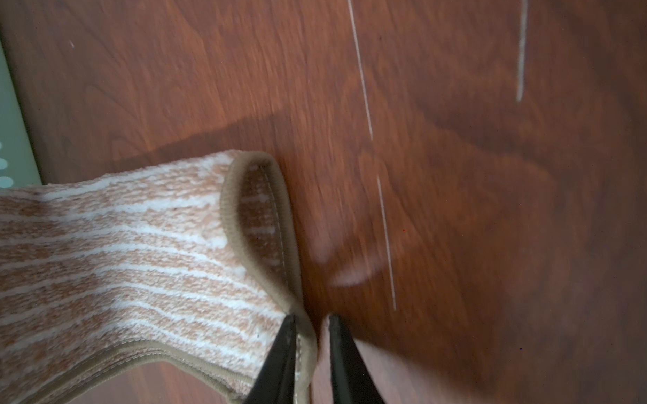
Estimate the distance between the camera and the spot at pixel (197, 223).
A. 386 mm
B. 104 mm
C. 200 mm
B. 104 mm
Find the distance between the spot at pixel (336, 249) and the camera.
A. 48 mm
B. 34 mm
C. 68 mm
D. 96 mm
D. 96 mm
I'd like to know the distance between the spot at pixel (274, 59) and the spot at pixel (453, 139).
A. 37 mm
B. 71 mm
B. 71 mm
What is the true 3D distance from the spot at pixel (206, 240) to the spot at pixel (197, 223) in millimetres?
8 mm
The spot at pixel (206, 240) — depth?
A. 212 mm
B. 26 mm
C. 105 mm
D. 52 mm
C. 105 mm
